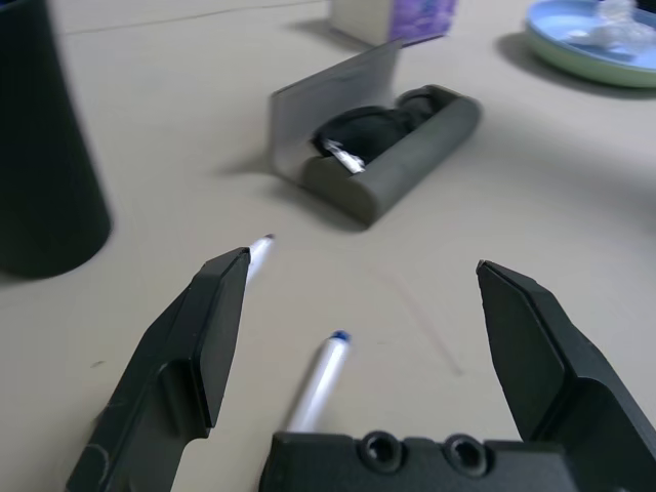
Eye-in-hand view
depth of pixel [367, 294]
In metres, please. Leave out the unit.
0.20
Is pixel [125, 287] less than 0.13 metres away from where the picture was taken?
no
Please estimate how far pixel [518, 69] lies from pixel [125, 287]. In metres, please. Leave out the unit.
0.42
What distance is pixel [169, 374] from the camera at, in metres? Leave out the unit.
0.08
